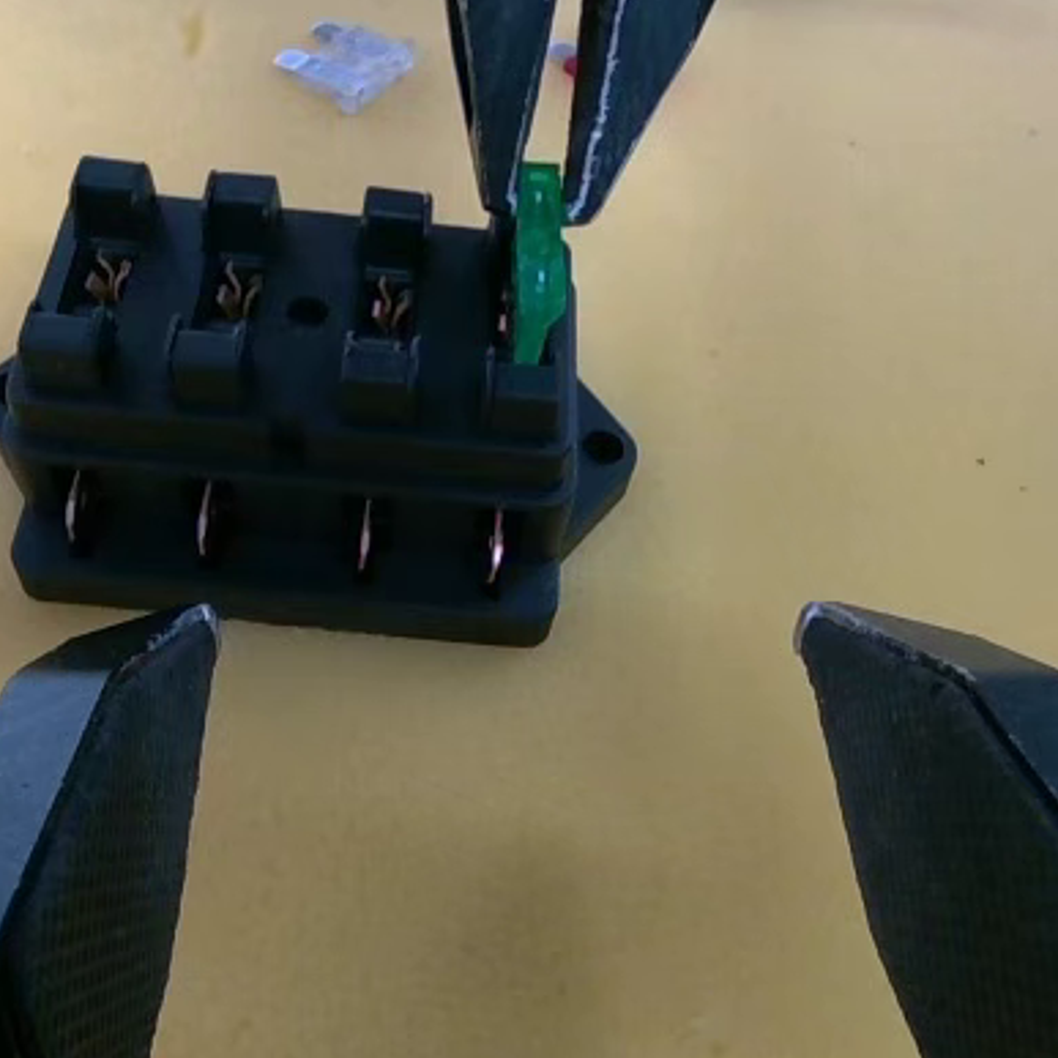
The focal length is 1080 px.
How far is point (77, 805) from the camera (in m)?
0.064
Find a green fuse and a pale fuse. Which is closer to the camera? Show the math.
Green fuse: pixel (537, 261), depth ≈ 12.1 cm
Pale fuse: pixel (351, 66), depth ≈ 19.6 cm
Comparison: 12.1 < 19.6
Closer to the camera: green fuse
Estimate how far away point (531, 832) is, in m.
0.124
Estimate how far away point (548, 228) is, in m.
0.120
